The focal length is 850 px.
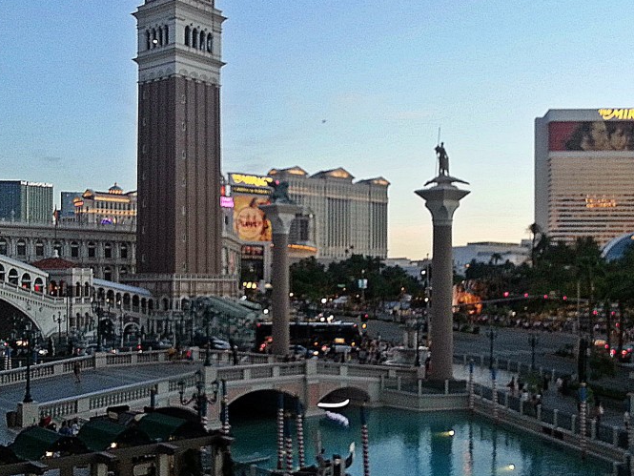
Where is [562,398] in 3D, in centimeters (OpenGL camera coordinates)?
(1461, -952, -4917)

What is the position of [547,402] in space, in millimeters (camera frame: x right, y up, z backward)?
(13328, -9485, -47887)

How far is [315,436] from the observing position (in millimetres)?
44479

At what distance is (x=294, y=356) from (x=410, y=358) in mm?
12419

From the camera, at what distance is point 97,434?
22627 mm

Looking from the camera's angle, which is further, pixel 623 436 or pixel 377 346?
pixel 377 346

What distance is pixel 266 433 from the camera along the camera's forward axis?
154ft

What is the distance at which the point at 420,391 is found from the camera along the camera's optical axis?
1964 inches

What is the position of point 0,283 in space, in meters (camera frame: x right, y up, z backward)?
(-29.16, -4.30, -80.86)

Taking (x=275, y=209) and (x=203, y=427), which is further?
(x=275, y=209)

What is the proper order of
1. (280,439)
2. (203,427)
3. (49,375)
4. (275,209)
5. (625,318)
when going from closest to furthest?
(203,427)
(280,439)
(49,375)
(275,209)
(625,318)

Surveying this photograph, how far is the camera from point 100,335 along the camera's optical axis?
7427 centimetres

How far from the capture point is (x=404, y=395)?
50.7 m

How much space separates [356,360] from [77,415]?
30.6 meters

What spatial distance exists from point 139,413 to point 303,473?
6.33 m

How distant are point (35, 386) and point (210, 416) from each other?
8661mm

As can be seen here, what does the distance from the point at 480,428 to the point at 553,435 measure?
5707 mm

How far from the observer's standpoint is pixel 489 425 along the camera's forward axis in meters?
45.6

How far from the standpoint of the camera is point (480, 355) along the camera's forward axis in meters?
72.7

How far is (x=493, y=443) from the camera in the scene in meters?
41.4

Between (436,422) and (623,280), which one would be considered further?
(623,280)

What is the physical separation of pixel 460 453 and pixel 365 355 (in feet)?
80.7

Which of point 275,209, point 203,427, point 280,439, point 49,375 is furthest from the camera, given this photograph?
point 275,209
